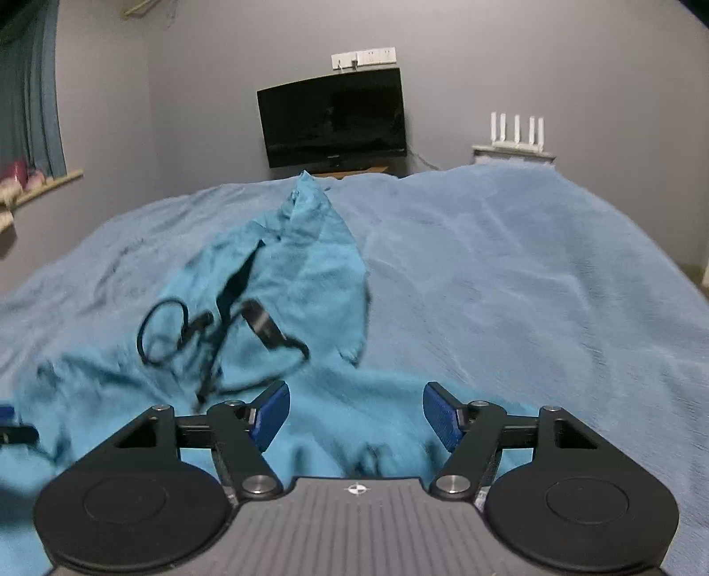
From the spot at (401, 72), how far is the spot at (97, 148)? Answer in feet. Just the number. 6.3
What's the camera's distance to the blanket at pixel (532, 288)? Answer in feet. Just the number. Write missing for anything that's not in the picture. 1.2
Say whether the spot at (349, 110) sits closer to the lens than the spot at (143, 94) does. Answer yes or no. Yes
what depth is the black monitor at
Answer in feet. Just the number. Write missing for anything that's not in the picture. 4.9
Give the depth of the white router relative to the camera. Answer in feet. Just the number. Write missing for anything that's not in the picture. 4.6
